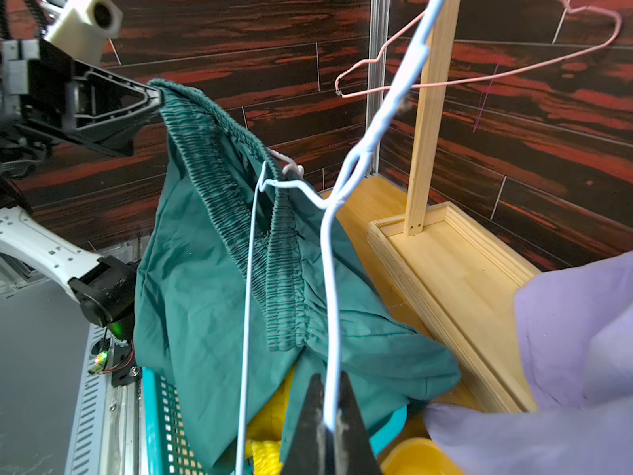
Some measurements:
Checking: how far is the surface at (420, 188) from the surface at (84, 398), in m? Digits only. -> 0.715
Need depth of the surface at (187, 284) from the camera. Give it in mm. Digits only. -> 372
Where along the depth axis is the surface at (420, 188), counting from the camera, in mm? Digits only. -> 591
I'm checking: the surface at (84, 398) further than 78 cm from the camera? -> nope
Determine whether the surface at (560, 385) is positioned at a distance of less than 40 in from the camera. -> yep
